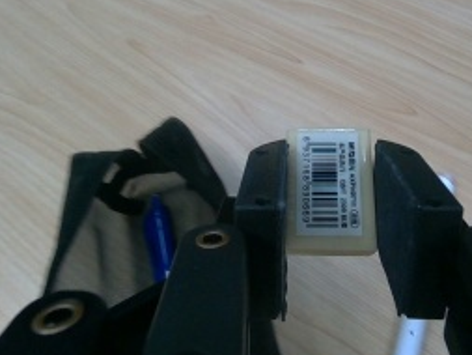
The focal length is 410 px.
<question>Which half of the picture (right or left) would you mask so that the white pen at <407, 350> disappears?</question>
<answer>Right</answer>
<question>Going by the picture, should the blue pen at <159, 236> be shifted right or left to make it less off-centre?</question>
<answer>Right</answer>
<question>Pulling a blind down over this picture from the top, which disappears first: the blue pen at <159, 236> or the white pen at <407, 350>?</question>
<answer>The blue pen</answer>
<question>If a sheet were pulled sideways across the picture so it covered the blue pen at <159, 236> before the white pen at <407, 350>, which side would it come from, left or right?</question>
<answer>Left</answer>
